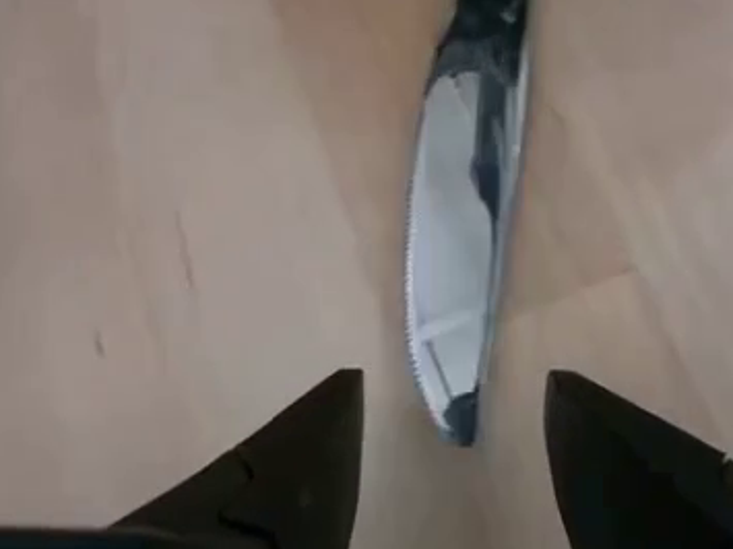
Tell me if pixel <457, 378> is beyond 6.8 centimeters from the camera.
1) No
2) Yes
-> 2)
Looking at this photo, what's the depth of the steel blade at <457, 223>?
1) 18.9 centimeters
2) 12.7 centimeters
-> 2)
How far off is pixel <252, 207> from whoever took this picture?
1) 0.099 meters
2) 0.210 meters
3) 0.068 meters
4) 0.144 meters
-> 4)
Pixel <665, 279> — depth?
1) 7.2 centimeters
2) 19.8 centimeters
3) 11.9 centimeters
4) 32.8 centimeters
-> 3)
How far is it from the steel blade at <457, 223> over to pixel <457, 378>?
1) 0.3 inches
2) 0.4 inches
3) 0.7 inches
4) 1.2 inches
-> 4)
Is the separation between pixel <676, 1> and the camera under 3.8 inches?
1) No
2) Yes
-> 1)
